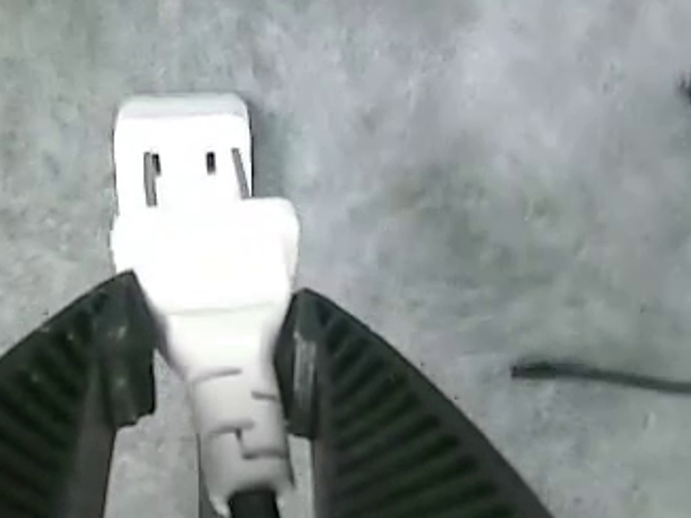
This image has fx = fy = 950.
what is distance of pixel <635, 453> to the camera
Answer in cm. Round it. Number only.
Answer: 28
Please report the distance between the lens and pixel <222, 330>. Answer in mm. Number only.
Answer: 131
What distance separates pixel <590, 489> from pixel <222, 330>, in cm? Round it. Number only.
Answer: 19
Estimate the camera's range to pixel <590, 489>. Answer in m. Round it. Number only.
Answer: 0.29
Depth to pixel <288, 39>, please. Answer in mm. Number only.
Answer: 213
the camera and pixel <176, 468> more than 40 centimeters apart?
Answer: No
